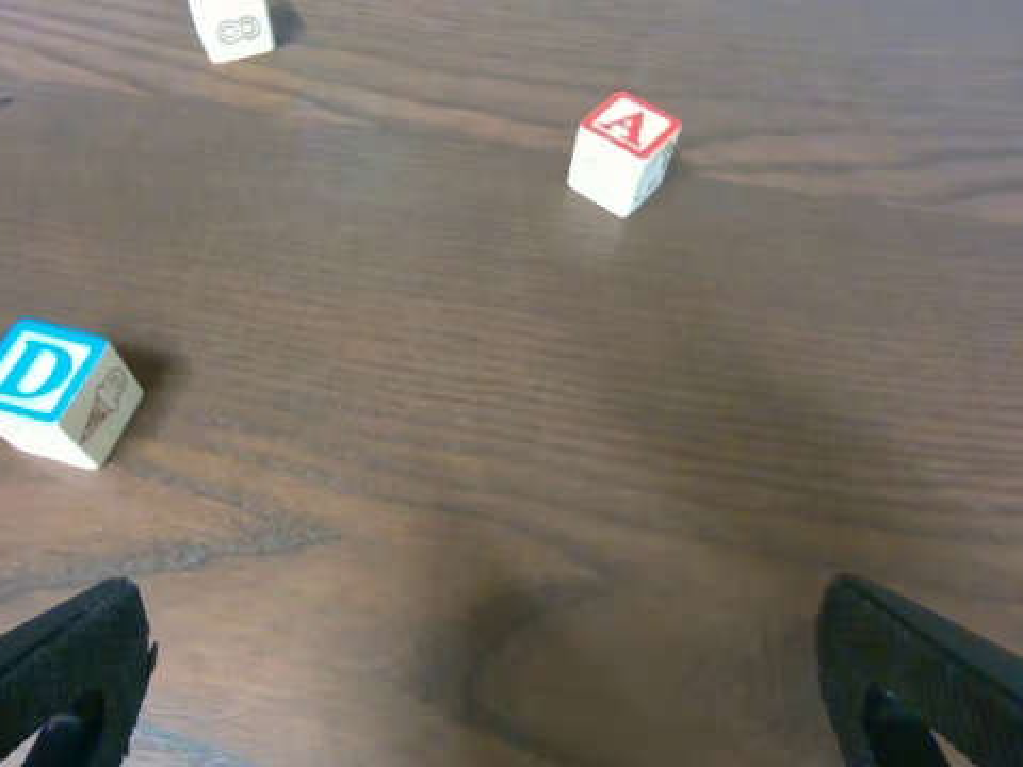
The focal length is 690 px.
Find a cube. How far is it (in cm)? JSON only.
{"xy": [54, 393], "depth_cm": 19.1}
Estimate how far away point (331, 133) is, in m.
0.297
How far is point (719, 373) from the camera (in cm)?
24.2
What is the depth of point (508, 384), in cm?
23.6
